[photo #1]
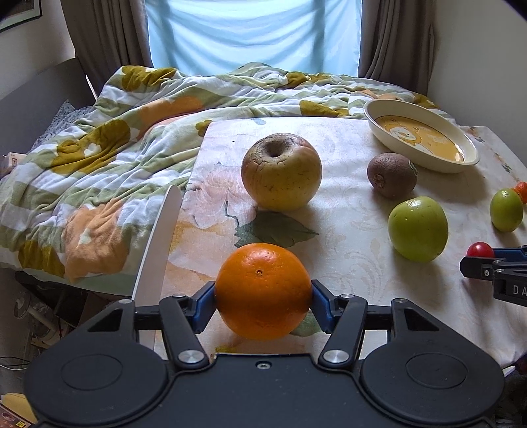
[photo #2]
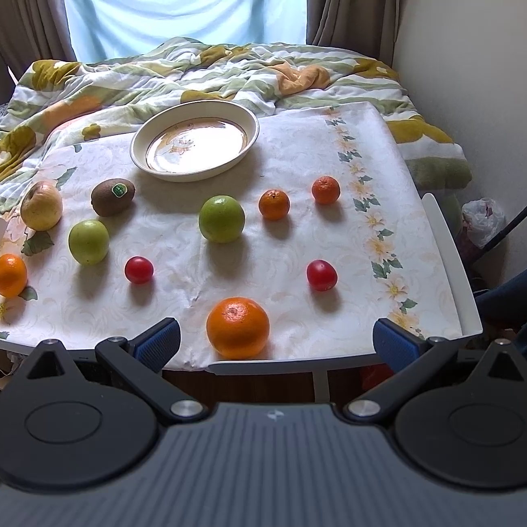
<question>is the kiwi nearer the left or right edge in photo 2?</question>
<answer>Left</answer>
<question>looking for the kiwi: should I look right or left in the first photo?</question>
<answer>Right</answer>
